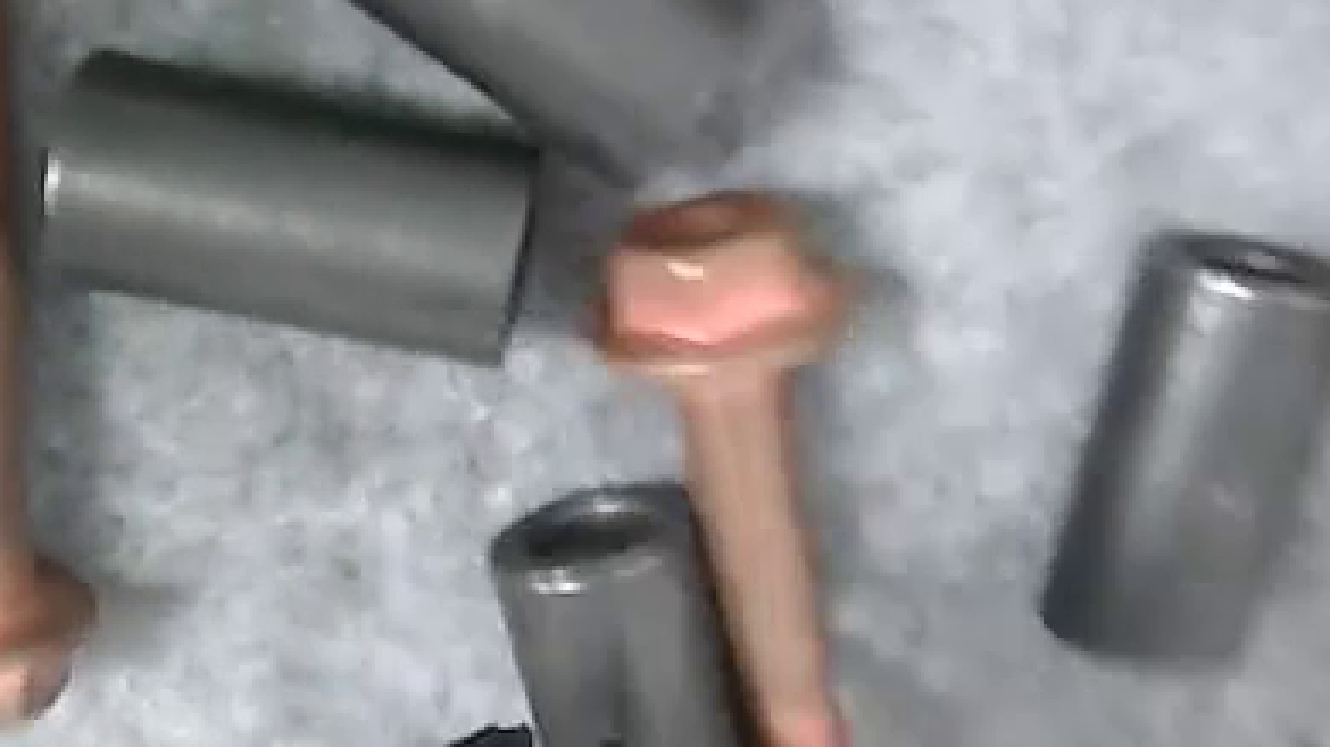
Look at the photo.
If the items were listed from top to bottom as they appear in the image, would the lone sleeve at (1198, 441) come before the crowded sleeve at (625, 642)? yes
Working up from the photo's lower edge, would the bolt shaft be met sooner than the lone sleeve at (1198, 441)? yes
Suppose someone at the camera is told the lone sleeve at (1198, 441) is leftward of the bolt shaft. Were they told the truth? no
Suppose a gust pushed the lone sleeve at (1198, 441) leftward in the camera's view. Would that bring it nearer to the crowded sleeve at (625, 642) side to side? yes
